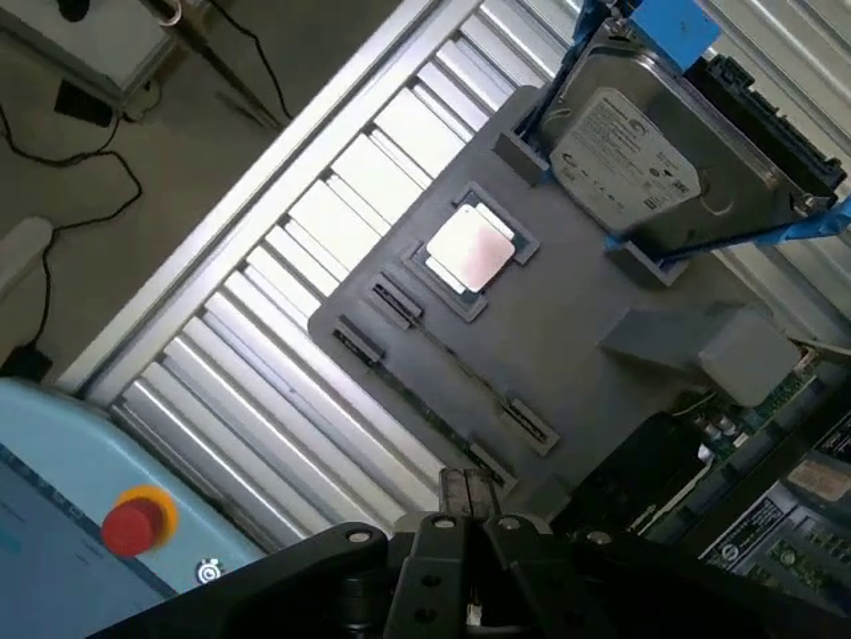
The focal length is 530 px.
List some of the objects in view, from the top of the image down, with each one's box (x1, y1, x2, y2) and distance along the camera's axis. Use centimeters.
- silver hard drive: [539, 21, 832, 254], 21.8 cm
- gray plastic block: [493, 130, 549, 186], 29.6 cm
- gray plastic block: [606, 241, 689, 289], 29.4 cm
- gray plastic block: [601, 305, 800, 406], 18.8 cm
- black power adapter: [0, 342, 53, 383], 123.2 cm
- green circuit board: [632, 353, 819, 534], 25.5 cm
- blue control panel: [0, 379, 263, 638], 30.0 cm
- red emergency stop button: [101, 497, 166, 556], 28.3 cm
- green circuit board: [769, 539, 844, 599], 30.1 cm
- green circuit board: [746, 564, 792, 595], 30.5 cm

